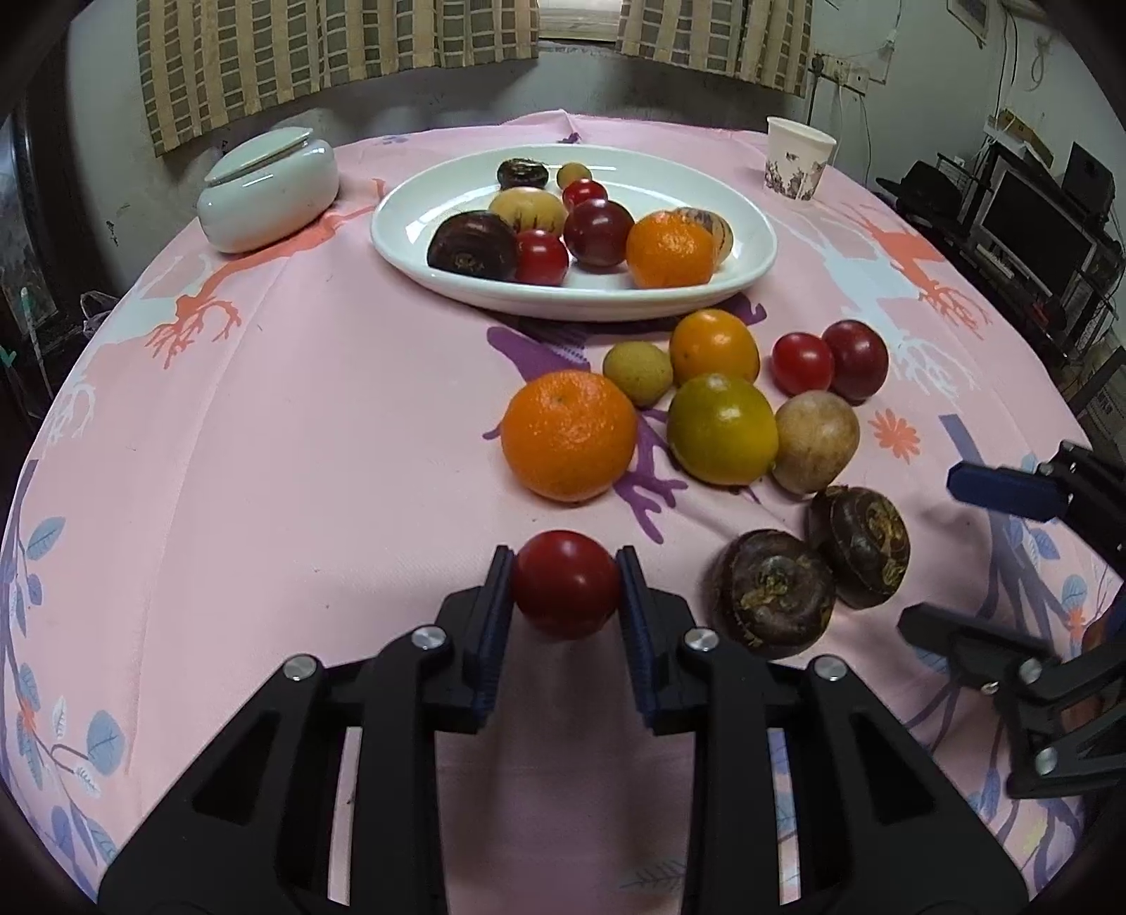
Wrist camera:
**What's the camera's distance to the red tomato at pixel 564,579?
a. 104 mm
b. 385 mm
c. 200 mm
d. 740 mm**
a

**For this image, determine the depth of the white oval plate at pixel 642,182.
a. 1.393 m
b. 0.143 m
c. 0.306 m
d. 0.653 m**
c

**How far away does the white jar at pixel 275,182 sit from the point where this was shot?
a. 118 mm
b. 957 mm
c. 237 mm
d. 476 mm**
c

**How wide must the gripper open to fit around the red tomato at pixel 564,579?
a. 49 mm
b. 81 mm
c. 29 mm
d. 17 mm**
c

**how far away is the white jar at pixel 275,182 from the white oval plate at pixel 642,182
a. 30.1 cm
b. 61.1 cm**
a

